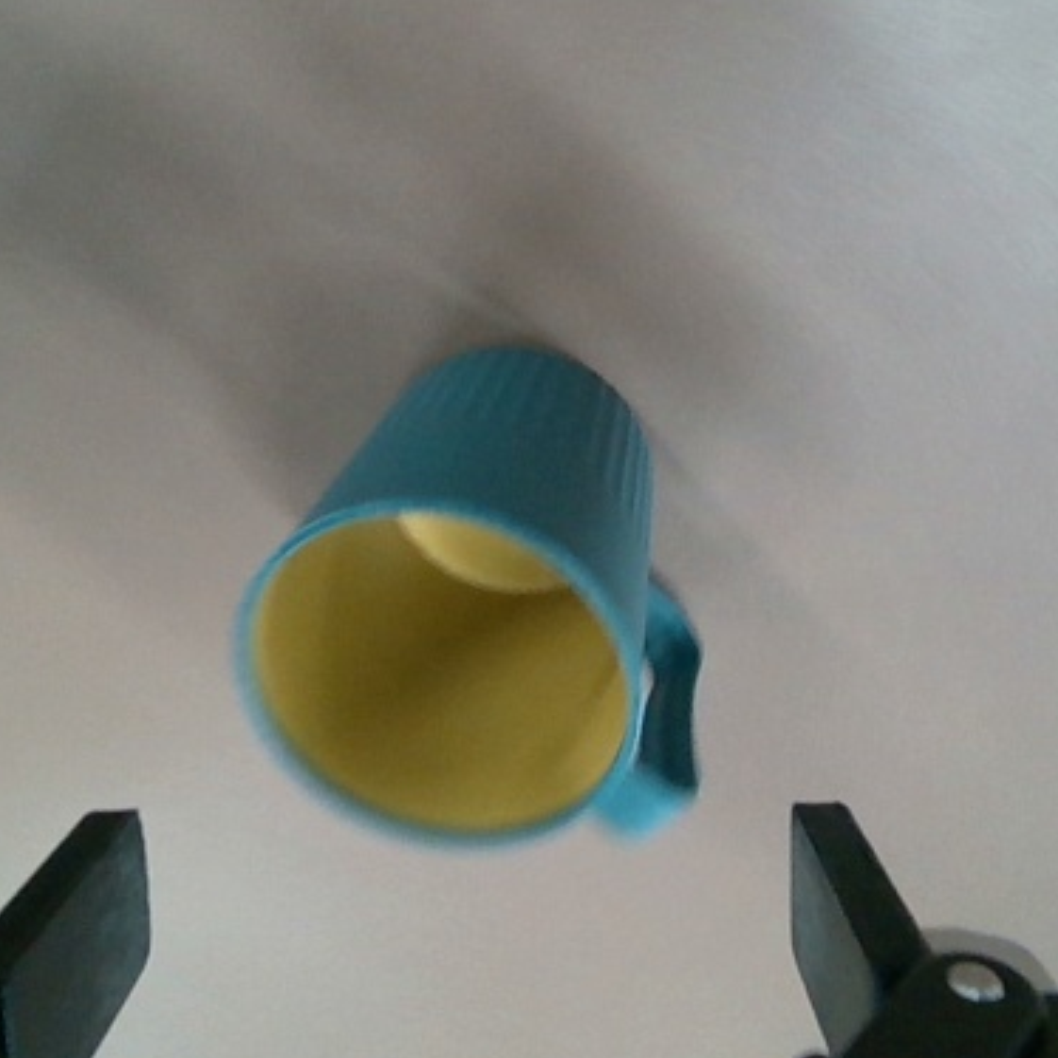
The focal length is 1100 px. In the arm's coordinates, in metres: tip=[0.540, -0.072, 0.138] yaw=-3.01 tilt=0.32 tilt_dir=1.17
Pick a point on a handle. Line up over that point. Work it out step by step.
Handle: pixel (657, 790)
Spot straight below the gripper: (584, 447)
Error right in the image ≈ 0.026 m
Error up in the image ≈ -0.044 m
Image right, in the arm's axes = (cos(yaw), sin(yaw)) = (cos(-3.01), sin(-3.01)) = (-0.991, -0.131)
Image up, in the arm's axes = (-sin(yaw), cos(yaw)) = (0.131, -0.991)
Move = error right × image right + error up × image up = 0.026 × (-0.991, -0.131) + (-0.044) × (0.131, -0.991) = (-0.032, 0.040) m
Goal = tip + move = (0.540, -0.072) + (-0.032, 0.040) = (0.508, -0.032) m
Length of the move = √((-0.032)² + 0.040²) = 0.051 m
Lined up before the move (within 0.02 m)? 0.051 ≥ 0.02, so no
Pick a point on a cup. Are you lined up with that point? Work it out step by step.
Cup: pixel (468, 660)
Spot straight below the gripper: (584, 447)
Error right in the image ≈ -0.024 m
Error up in the image ≈ -0.042 m
Image right, in the arm's axes = (cos(yaw), sin(yaw)) = (cos(-3.01), sin(-3.01)) = (-0.991, -0.131)
Image up, in the arm's axes = (-sin(yaw), cos(yaw)) = (0.131, -0.991)
Move = error right × image right + error up × image up = -0.024 × (-0.991, -0.131) + (-0.042) × (0.131, -0.991) = (0.018, 0.045) m
Goal = tip + move = (0.540, -0.072) + (0.018, 0.045) = (0.558, -0.027) m
Length of the move = √(0.018² + 0.045²) = 0.048 m
Lined up (within 0.02 m)? 0.048 ≥ 0.02, so no
